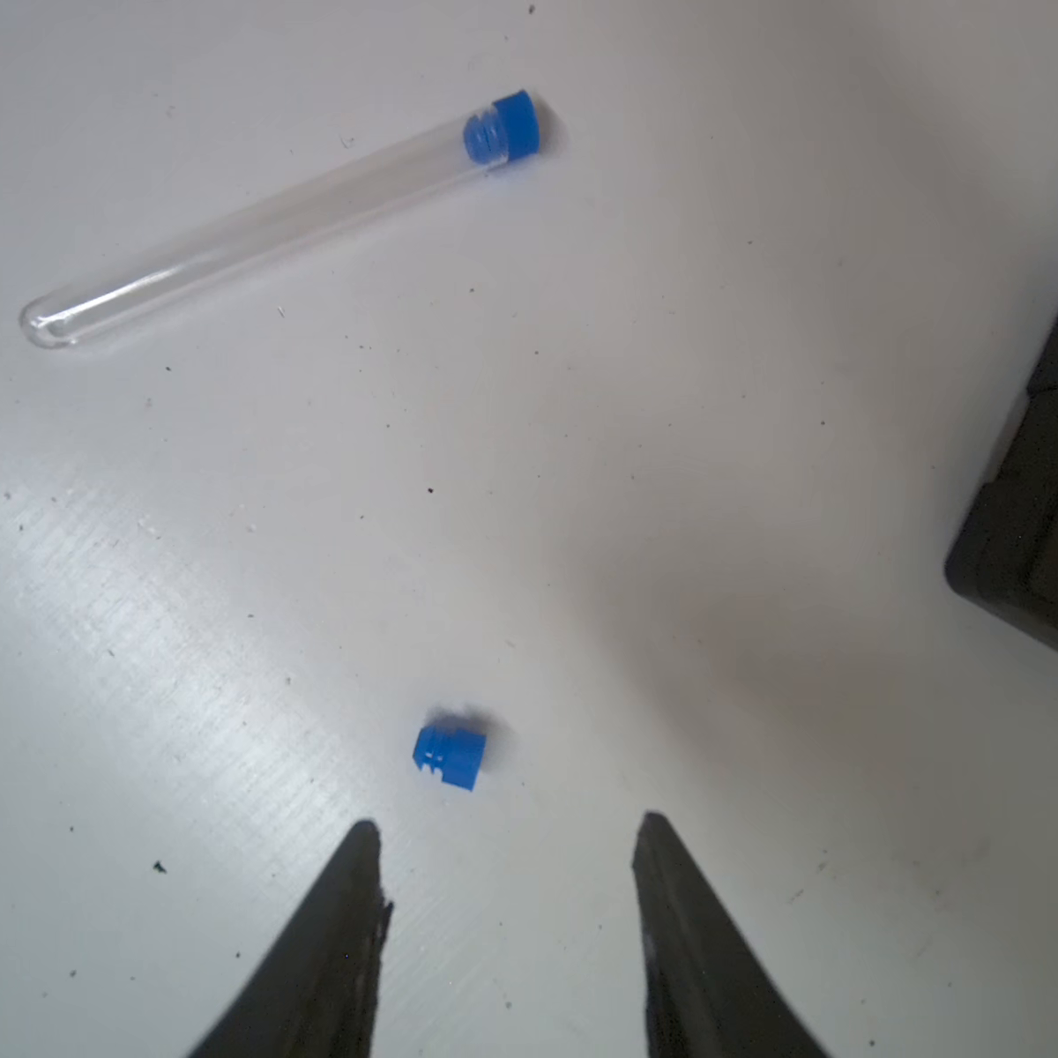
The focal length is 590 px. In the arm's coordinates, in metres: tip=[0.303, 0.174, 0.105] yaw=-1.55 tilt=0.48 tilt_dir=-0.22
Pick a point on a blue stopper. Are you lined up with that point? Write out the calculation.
Blue stopper: at (450, 747)
Going straight down, the gripper lands at: (461, 682)
Gap right in the image ≈ -0.004 m
Gap up in the image ≈ -0.016 m
Image right, in the arm's axes = (cos(yaw), sin(yaw)) = (cos(-1.55), sin(-1.55)) = (0.021, -1.000)
Image up, in the arm's axes = (-sin(yaw), cos(yaw)) = (1.000, 0.021)
Move = gap right × image right + gap up × image up = -0.004 × (0.021, -1.000) + (-0.016) × (1.000, 0.021) = (-0.016, 0.004) m
New position = tip + move = (0.303, 0.174) + (-0.016, 0.004) = (0.287, 0.178) m
Length of the move = √((-0.016)² + 0.004²) = 0.016 m
Lined up (within 0.02 m)? 0.016 < 0.02, so yes
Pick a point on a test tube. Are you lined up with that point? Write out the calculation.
Test tube: at (491, 137)
Going straight down, the gripper lands at: (461, 682)
Gap right in the image ≈ 0.007 m
Gap up in the image ≈ 0.161 m
Image right, in the arm's axes = (cos(yaw), sin(yaw)) = (cos(-1.55), sin(-1.55)) = (0.021, -1.000)
Image up, in the arm's axes = (-sin(yaw), cos(yaw)) = (1.000, 0.021)
Move = gap right × image right + gap up × image up = 0.007 × (0.021, -1.000) + 0.161 × (1.000, 0.021) = (0.161, -0.004) m
New position = tip + move = (0.303, 0.174) + (0.161, -0.004) = (0.464, 0.170) m
Length of the move = √(0.161² + (-0.004)²) = 0.161 m
Lined up (within 0.02 m)? 0.161 ≥ 0.02, so no
